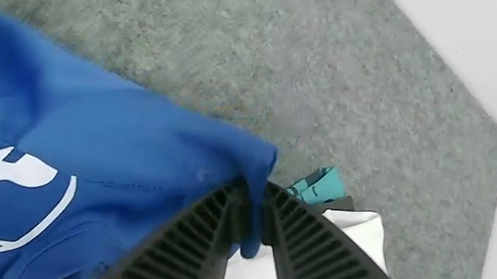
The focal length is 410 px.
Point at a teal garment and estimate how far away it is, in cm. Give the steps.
Location: (322, 187)
Edge pixels: (311, 175), (320, 202)
Apparent size = sqrt((320 - 311)^2 + (202 - 175)^2) = 28 px
Real size: about 2.6 cm
Distance = focal length * real size / apparent size = 410 * 2.6 / 28 = 38.1 cm
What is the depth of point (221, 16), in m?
0.36
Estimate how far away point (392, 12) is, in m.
0.50
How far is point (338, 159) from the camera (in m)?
0.42
